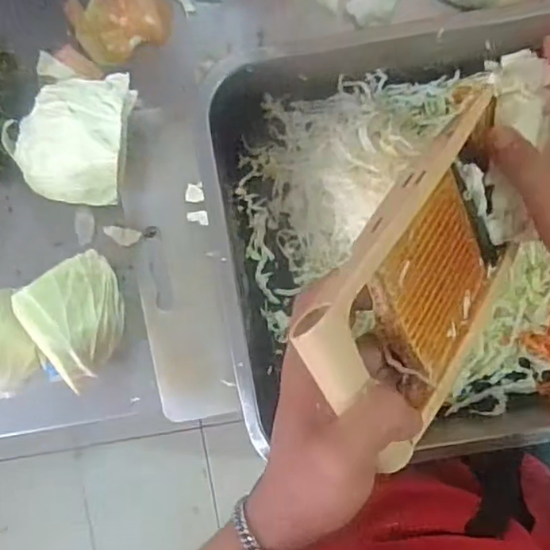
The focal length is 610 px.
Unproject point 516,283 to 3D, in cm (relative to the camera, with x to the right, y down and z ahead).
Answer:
(21.1, 1.0, 53.1)

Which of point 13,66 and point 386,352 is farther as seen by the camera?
point 13,66

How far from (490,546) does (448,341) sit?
0.145m

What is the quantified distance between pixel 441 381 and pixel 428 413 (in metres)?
0.021

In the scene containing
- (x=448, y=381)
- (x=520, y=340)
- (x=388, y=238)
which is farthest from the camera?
(x=520, y=340)

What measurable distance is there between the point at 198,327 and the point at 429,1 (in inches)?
14.34

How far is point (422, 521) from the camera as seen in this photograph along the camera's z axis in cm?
41.1

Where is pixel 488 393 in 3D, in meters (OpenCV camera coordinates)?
(0.195, 0.110, 0.544)

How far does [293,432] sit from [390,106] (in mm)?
346

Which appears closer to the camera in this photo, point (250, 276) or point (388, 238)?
point (388, 238)

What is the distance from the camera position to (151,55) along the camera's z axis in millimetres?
577

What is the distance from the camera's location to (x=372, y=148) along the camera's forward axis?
1.666 ft

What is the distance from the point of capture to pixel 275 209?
1.813 ft

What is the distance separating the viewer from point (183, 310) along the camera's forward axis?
574 millimetres

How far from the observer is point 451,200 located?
0.358 metres

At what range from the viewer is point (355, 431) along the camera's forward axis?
0.272 metres

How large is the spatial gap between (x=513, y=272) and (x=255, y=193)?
23.7 cm

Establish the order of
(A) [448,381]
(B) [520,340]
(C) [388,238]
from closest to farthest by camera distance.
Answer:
(C) [388,238] < (A) [448,381] < (B) [520,340]

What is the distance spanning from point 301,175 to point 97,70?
204mm

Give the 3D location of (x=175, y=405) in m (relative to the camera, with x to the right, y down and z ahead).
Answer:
(-0.096, 0.129, 0.575)

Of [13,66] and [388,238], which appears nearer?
[388,238]

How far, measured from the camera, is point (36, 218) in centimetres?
56.6

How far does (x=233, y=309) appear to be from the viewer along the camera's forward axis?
488 millimetres
